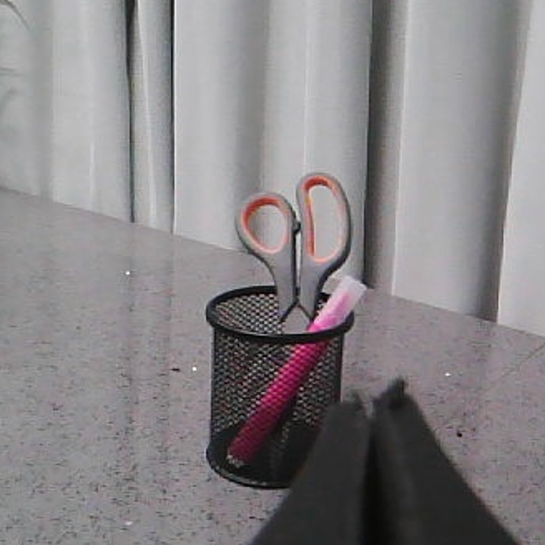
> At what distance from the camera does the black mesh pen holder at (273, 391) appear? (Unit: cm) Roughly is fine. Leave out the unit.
47
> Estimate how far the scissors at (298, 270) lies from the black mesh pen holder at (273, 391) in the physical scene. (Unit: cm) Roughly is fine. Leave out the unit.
28
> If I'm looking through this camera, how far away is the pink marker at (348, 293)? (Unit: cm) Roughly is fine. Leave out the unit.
50
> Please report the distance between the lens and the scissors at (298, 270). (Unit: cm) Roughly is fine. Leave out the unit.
75
